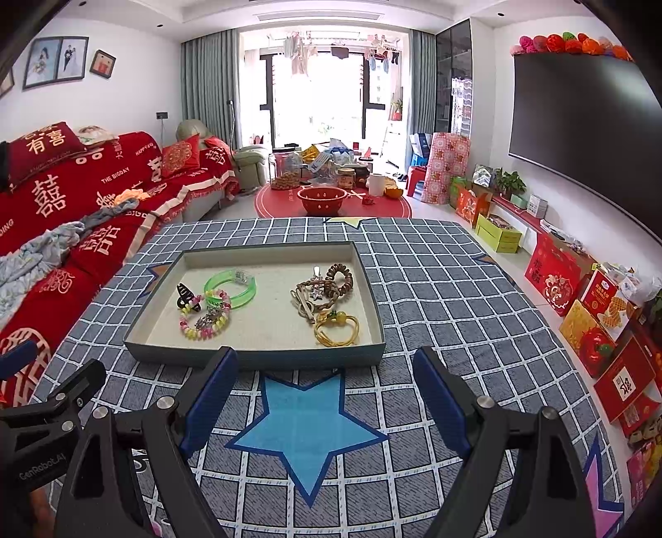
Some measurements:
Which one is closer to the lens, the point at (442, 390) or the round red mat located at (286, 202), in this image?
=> The point at (442, 390)
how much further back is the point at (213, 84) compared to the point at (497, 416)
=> 2.29 m
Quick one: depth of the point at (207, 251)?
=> 0.39 m
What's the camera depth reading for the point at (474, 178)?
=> 2.20 m
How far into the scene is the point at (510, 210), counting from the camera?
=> 1.60 m
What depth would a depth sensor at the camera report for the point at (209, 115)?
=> 2.61 m
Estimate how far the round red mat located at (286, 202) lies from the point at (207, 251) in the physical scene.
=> 0.71 m
